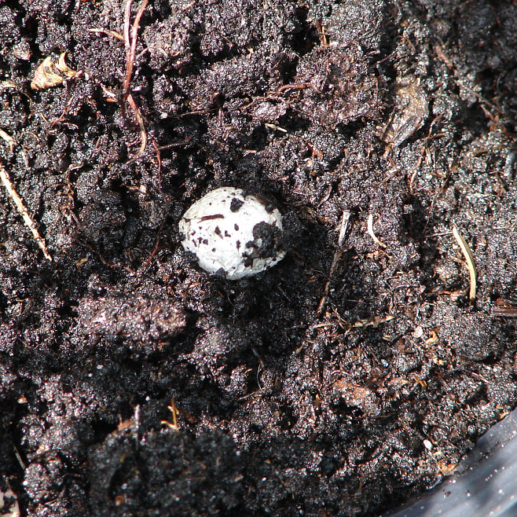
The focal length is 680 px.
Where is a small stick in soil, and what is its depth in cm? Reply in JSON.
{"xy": [133, 49], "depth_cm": 11.3}
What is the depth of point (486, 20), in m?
0.122
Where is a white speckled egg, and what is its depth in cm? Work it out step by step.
Position in the image: (232, 233)
Edge pixels: (181, 219), (284, 251)
Size in pixels = sqrt((284 - 181)^2 + (251 - 219)^2) = 108 px
True size: about 1.8 cm
Depth = focal length * true size / size in pixels = 680 * 1.8 / 108 = 11.3 cm
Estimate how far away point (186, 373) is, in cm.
11.6
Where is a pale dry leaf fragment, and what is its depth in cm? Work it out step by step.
Position in the image: (407, 111)
Edge pixels: (397, 147), (416, 80)
Size in pixels = sqrt((416 - 397)^2 + (147 - 80)^2) = 70 px
True size: about 1.2 cm
Depth = focal length * true size / size in pixels = 680 * 1.2 / 70 = 11.7 cm
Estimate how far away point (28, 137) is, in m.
0.120
